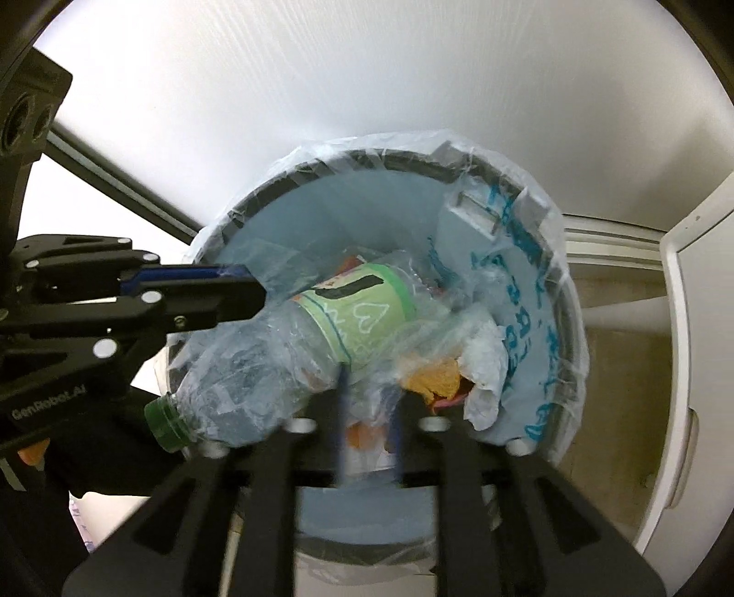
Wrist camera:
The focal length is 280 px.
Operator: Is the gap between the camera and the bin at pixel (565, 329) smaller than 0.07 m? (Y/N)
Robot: N
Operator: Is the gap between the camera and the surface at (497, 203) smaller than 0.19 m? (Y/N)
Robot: Y
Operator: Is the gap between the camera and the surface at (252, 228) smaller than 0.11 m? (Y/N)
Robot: N
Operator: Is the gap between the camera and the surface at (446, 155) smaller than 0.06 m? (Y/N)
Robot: N
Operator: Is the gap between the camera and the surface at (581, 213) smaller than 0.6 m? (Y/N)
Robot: Y
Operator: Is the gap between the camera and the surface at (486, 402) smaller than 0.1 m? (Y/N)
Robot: N
